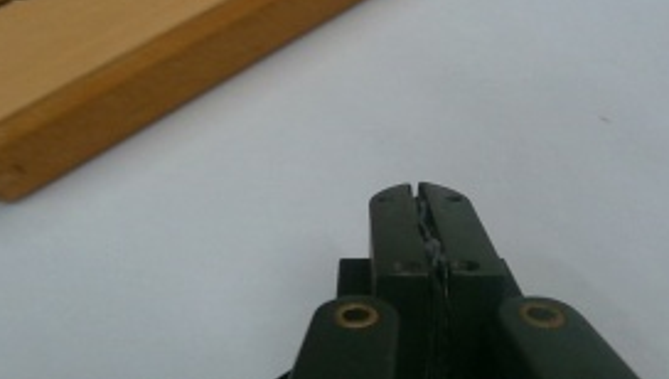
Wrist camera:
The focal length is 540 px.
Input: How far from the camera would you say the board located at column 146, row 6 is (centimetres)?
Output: 17 cm.
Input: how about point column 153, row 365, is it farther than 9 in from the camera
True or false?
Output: False.
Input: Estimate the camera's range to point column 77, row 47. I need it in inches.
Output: 6 in.
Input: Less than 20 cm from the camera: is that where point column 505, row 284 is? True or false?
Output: True.
